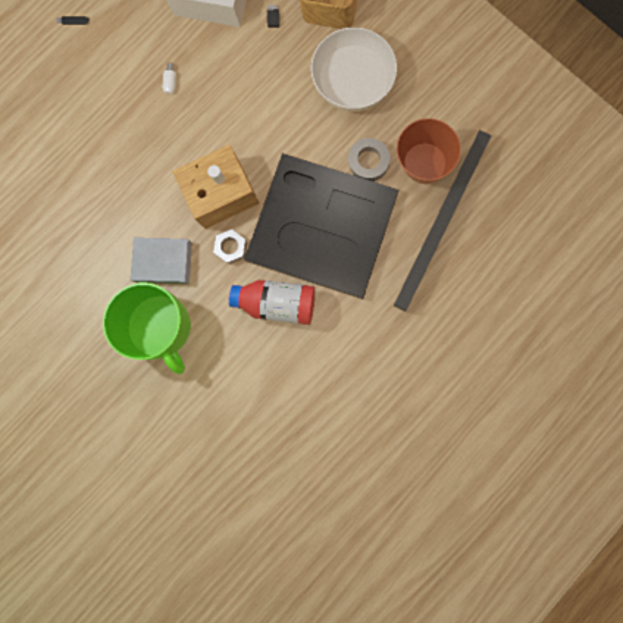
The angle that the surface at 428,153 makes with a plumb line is 89 deg.
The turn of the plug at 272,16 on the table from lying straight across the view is 86 deg.
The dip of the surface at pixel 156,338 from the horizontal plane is 0 deg.
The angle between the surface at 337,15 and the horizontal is 90 deg.
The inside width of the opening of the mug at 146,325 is 3.6 inches.
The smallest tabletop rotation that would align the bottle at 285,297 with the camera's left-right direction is 8 deg.
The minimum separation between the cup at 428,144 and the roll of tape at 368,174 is 0.6 inches.
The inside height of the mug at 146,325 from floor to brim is 2.9 inches.
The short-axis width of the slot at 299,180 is 0.8 inches.
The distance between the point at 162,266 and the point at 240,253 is 4.1 inches.
